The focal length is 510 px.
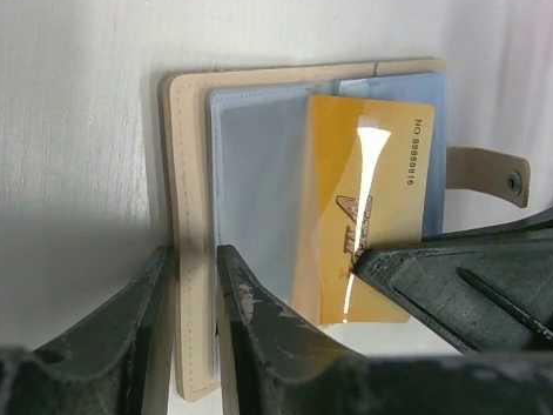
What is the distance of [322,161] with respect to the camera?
0.18m

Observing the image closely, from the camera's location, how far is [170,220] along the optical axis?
14.8 cm

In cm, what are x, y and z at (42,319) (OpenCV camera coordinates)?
(-6.0, 2.9, 12.3)

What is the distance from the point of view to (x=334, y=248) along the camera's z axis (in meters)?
0.20

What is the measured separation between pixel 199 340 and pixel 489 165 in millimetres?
155

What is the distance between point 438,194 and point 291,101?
87 millimetres

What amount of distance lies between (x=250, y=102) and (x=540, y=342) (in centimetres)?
13.8

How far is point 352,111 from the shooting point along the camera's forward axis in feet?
0.61

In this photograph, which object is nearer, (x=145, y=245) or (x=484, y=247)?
(x=145, y=245)

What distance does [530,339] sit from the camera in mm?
202

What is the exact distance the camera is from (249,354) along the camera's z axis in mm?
75

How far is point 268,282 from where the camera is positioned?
18.0 centimetres

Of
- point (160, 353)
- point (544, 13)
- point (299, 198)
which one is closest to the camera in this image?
point (160, 353)

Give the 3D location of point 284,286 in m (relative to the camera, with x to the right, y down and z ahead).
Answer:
(0.002, 0.028, 0.186)

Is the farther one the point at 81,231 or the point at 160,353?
the point at 81,231

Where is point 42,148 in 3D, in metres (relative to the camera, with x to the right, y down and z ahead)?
(-0.057, -0.014, 0.116)

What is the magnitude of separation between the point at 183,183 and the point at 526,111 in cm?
26.8

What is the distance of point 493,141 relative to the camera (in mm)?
310

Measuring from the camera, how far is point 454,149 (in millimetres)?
254

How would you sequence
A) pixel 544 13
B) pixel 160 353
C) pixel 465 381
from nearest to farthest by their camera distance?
pixel 465 381
pixel 160 353
pixel 544 13

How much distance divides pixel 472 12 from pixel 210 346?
211 mm

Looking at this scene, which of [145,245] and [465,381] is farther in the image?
[145,245]

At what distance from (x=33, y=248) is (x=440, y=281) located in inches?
5.73
